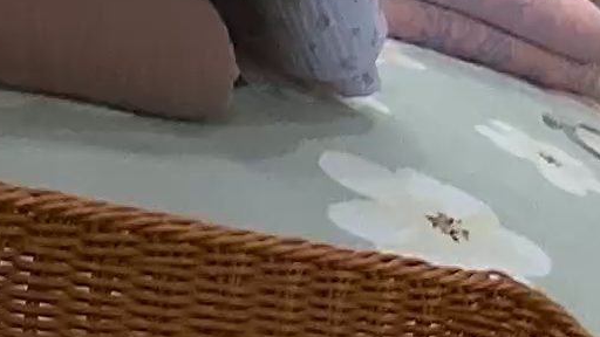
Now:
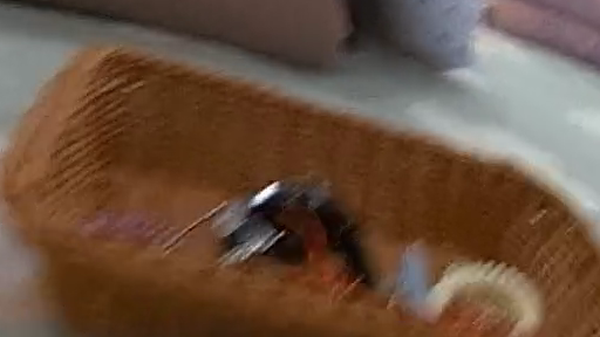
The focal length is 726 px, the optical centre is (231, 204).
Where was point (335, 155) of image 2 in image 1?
[276, 298]
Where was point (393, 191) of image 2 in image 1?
[354, 336]
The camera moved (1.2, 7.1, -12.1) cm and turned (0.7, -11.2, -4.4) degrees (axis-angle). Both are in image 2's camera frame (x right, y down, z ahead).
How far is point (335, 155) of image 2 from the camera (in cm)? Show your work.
In image 1: (276, 298)
Lens distortion: small
With the camera's turn undone = (276, 298) rotated by (-0.7, 11.2, 4.4) degrees = (414, 319)
Parallax in y = 319 - 155 = 164 px
Pixels from centre = 319 - 204 = 115 px
Depth = (focal length * move down - pixels from centre * move ahead) / parallax = (726 * 7.1 - 115 * (-12.1)) / 164 = (5154.6 - (-1391.5)) / 164 = 6546.1 / 164 = 39.9 cm
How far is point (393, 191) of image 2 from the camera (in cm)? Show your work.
In image 1: (354, 336)
Lens distortion: small
With the camera's turn undone = (354, 336) rotated by (-0.7, 11.2, 4.4) degrees = (496, 368)
Parallax in y = 368 - 191 = 177 px
Pixels from centre = 368 - 204 = 164 px
Depth = (focal length * move down - pixels from centre * move ahead) / parallax = (726 * 7.1 - 164 * (-12.1)) / 177 = (5154.6 - (-1984.4)) / 177 = 7139 / 177 = 40.3 cm
